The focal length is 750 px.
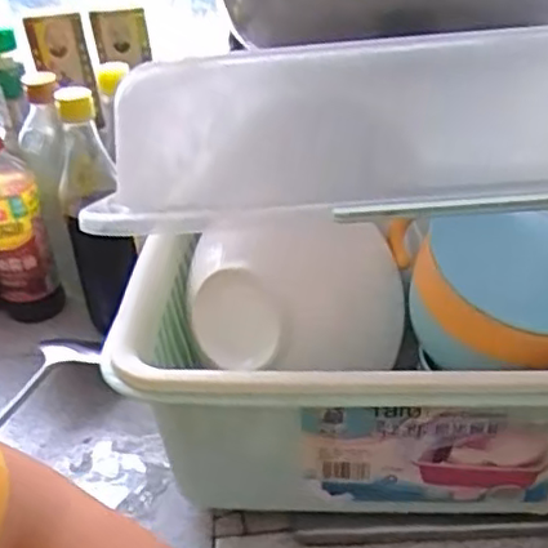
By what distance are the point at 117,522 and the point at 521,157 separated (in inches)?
13.92

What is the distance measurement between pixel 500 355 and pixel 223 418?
0.187 m

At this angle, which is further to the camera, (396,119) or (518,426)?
(396,119)

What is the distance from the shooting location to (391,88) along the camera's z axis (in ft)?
1.617

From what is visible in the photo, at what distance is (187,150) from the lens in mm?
423

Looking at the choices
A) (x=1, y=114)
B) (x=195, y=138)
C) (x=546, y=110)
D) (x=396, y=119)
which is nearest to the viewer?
(x=195, y=138)

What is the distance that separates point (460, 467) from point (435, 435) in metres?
0.037

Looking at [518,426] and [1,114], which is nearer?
[518,426]

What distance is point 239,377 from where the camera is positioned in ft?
1.494

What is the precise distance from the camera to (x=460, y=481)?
0.503 meters

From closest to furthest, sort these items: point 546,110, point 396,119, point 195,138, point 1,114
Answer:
point 195,138
point 546,110
point 396,119
point 1,114

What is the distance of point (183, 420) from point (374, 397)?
0.143 meters

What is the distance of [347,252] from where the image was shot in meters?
0.574

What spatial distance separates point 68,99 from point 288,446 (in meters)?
0.368

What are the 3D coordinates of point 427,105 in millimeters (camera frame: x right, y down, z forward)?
(101, -110, 498)

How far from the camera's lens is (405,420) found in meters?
0.471

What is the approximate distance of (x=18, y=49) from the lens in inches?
31.16

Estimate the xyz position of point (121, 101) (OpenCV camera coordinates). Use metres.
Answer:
(-0.088, -0.100, 0.449)

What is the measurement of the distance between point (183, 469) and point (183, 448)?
0.023m

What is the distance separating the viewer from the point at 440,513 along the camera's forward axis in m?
0.531

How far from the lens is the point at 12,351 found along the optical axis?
0.781 metres

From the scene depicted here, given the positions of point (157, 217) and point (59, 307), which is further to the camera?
point (59, 307)

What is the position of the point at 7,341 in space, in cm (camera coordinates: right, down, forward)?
(-27.7, 7.1, 78.7)
